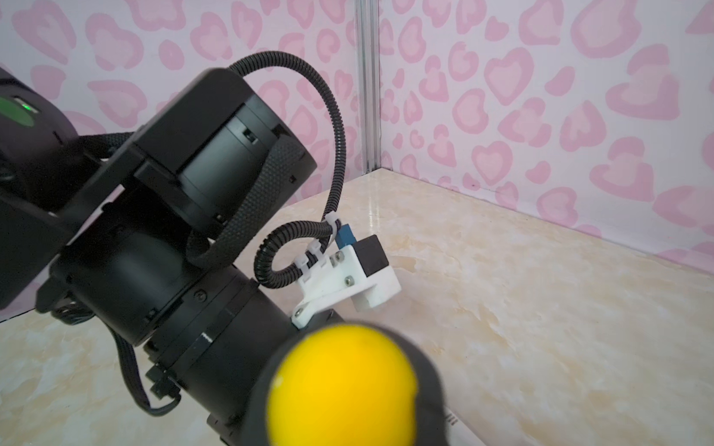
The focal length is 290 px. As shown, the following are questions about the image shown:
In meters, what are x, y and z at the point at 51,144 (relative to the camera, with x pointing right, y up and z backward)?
(-0.119, 0.029, -0.109)

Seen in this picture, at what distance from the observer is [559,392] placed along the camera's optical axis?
0.777 ft

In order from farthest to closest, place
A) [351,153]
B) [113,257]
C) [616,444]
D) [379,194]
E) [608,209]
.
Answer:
[351,153] → [379,194] → [608,209] → [616,444] → [113,257]

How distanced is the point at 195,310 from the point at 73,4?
1.519 ft

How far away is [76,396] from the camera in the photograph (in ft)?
0.84

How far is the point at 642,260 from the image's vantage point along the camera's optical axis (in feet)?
1.18

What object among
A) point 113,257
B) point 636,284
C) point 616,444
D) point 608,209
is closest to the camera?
point 113,257

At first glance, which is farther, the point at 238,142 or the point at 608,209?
the point at 608,209

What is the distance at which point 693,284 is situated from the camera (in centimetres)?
32.3

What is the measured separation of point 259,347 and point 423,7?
59.3 cm

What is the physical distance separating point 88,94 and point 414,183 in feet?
1.76

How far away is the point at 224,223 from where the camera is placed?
0.13 m

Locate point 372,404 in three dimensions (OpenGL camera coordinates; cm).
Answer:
(0.3, -3.6, -6.2)

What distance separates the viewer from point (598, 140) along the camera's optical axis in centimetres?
39.7

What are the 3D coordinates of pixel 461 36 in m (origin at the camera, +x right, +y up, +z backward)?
(0.176, 0.297, -0.487)

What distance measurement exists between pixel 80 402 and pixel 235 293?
0.780 ft

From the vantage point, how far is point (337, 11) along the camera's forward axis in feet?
1.87

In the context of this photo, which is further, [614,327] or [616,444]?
[614,327]

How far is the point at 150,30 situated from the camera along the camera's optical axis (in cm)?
40.2

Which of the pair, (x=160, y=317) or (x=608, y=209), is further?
(x=608, y=209)

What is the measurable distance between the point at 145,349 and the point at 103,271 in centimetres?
3.8

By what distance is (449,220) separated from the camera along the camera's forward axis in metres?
0.46

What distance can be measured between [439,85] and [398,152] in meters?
0.17
